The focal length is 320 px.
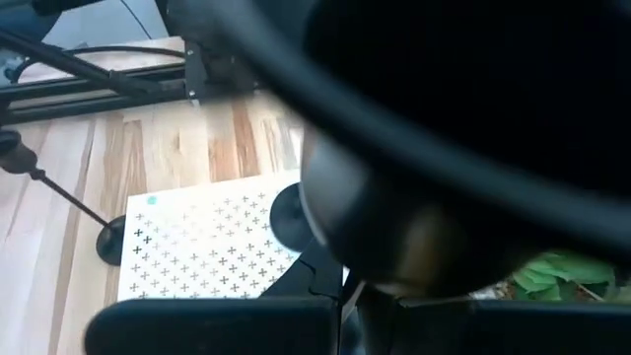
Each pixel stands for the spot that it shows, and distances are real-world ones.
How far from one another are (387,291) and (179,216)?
10.65 inches

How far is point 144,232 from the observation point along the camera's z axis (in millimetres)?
286

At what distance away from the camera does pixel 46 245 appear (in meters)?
0.422

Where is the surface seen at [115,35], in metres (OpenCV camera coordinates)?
(-0.409, -0.293, 0.649)

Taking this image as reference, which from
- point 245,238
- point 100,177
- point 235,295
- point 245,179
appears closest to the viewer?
point 235,295

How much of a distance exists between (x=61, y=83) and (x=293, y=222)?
551 millimetres

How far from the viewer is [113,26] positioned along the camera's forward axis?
0.667 meters

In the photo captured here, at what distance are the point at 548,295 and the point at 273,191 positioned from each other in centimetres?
24.8

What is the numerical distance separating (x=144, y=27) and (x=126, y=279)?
0.608 m

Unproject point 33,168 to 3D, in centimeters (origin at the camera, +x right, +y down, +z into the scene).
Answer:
(-24.6, -1.0, 27.6)

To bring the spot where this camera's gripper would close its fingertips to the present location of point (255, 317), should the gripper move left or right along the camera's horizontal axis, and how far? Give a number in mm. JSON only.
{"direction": "left", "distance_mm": 17}

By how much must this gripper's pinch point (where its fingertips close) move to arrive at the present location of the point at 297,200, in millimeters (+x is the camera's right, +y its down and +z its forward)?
(-27, 1, 178)

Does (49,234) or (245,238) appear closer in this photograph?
(245,238)

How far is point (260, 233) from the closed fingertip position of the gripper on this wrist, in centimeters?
19.1

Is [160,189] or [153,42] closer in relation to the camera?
[160,189]

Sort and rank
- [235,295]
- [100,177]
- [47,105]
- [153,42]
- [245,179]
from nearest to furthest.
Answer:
[235,295], [245,179], [100,177], [47,105], [153,42]

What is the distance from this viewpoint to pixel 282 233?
0.281 m

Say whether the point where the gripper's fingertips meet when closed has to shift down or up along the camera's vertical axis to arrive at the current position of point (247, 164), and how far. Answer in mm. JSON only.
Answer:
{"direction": "up", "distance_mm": 41}

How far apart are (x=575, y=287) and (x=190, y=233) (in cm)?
32.3

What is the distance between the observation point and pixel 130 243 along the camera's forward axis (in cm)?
28.0

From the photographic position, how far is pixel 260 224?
29.2cm

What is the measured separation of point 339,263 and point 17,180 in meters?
0.605

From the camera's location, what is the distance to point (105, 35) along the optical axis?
650mm

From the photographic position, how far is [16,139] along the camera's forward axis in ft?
0.853

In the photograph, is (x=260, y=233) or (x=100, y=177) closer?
(x=260, y=233)

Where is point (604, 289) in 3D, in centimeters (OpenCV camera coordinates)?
(22.5, 8.6, 24.7)

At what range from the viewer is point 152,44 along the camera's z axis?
0.628 m
